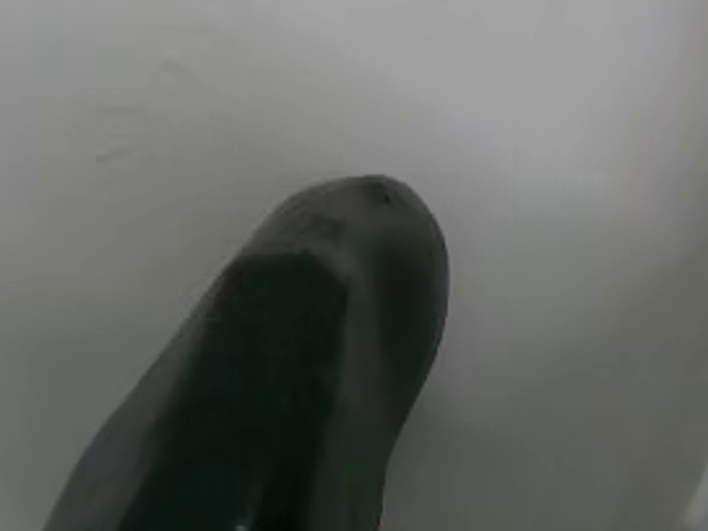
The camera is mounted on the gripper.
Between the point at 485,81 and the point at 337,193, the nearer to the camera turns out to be the point at 337,193.
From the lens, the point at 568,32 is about 12.2 centimeters away.
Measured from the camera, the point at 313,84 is 13.1 centimeters away.
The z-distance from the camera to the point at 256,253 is 7.8 centimeters.
